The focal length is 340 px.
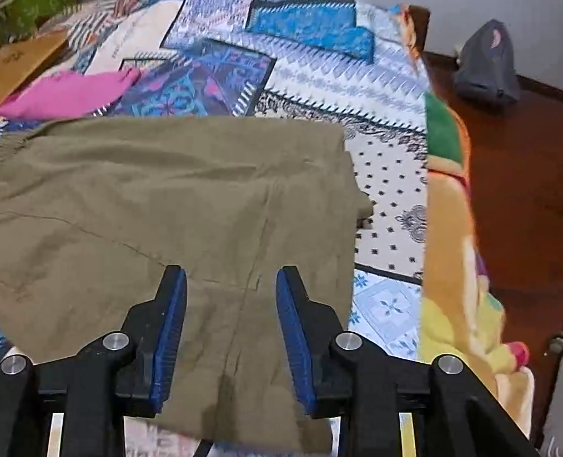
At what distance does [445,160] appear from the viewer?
0.414 m

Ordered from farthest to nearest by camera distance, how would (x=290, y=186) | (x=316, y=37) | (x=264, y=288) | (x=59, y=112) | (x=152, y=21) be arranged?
(x=152, y=21)
(x=316, y=37)
(x=59, y=112)
(x=290, y=186)
(x=264, y=288)

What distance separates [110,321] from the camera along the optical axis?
0.594 feet

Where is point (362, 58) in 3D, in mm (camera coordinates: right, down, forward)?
(128, -248, 459)

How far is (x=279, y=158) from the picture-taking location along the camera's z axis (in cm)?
32.5

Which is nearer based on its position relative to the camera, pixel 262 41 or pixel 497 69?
pixel 262 41

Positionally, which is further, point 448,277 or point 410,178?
point 410,178

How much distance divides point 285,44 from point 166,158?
11.51 inches

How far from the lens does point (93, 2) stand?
94.7cm

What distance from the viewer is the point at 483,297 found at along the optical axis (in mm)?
317

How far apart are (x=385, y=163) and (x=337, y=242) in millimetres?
154

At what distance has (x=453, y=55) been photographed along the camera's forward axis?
1.457 meters

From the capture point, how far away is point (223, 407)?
180 mm

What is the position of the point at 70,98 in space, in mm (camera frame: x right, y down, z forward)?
(-337, -207, 451)

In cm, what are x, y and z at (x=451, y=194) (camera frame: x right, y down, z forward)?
(20.4, -3.5, 37.3)

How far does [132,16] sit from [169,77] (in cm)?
43.2

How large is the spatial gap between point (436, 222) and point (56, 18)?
1.407 metres

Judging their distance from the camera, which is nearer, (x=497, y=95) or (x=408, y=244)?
(x=408, y=244)

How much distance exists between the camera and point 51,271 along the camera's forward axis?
19.1 centimetres

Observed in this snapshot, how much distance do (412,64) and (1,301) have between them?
0.617 meters

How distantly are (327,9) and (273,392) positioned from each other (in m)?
0.676

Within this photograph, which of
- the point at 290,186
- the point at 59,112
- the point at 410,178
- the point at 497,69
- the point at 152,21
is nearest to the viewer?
the point at 290,186

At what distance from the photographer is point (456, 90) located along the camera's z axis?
1.326m
